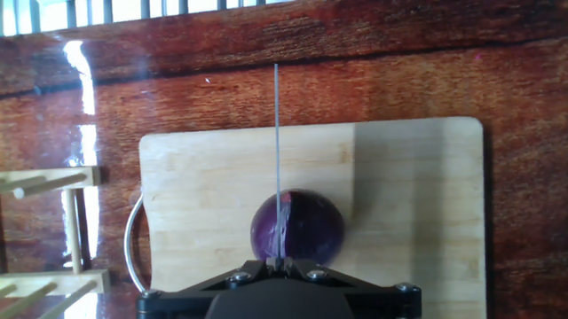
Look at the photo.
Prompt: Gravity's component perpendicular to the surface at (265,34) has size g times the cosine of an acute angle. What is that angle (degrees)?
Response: about 0 degrees

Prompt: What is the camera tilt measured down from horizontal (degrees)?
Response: about 85 degrees

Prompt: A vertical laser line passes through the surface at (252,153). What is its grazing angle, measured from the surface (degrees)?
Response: about 90 degrees

